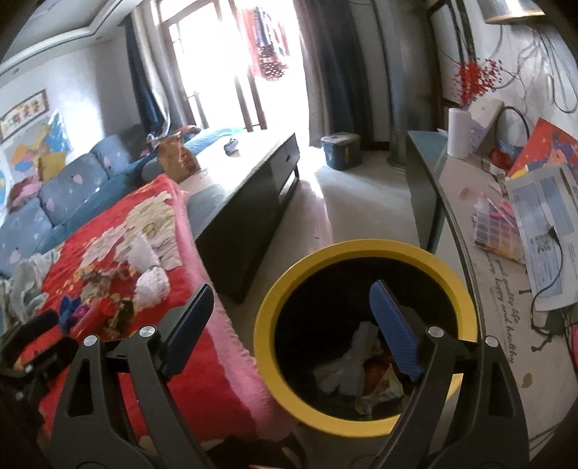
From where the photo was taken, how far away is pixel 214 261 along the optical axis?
0.695 metres

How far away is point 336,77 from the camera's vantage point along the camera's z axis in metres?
1.477

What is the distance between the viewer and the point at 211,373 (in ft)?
0.497

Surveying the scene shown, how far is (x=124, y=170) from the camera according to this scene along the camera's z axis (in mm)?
1996

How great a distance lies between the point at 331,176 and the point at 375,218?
62.0 cm

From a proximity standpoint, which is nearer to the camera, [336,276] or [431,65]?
[336,276]

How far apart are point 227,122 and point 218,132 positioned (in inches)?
26.27

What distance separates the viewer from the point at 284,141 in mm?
1264

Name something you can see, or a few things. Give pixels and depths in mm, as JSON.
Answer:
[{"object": "bin", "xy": [267, 318], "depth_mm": 260}, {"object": "tabletop", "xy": [466, 231], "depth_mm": 381}, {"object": "blanket", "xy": [224, 375], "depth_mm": 153}]

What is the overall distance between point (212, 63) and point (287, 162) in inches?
73.37

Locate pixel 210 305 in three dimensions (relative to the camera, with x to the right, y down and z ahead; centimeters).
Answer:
(-3.9, 3.8, 10.2)

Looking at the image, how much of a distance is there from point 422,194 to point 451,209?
1.127ft

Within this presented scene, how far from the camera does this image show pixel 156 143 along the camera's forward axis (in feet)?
7.217

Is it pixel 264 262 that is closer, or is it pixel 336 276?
pixel 336 276

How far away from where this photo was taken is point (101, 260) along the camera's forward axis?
1.103 feet

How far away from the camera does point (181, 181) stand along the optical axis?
1.047 meters

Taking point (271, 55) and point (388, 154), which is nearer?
point (388, 154)

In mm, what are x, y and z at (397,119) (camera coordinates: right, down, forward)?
(815, -830, 1385)
